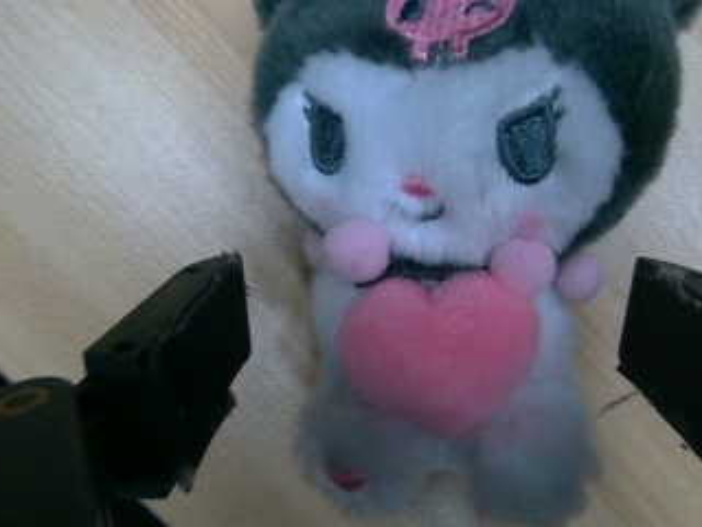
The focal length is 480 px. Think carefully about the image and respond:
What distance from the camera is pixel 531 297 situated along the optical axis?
2.93 inches

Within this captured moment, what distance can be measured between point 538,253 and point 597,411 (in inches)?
2.79

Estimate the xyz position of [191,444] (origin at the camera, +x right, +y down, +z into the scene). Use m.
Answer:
(-0.024, 0.027, 0.073)

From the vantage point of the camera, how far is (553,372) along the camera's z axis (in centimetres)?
7.7

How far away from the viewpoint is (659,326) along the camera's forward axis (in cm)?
7.8

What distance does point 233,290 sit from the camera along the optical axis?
0.091 meters

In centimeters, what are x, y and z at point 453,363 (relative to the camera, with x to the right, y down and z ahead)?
(1.5, 1.5, 7.0)

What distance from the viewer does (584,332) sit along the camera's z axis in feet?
0.381

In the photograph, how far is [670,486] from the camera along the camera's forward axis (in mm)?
120

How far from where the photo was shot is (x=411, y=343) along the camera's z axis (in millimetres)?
71

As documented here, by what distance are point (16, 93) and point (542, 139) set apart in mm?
124

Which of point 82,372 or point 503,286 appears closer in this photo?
point 503,286

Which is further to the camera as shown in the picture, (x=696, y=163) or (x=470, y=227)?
(x=696, y=163)

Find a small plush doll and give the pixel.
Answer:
(446, 154)

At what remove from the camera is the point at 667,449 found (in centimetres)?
11.8

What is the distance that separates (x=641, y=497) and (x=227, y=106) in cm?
14.7

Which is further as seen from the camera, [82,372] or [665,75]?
[82,372]

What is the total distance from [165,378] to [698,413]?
0.261 ft
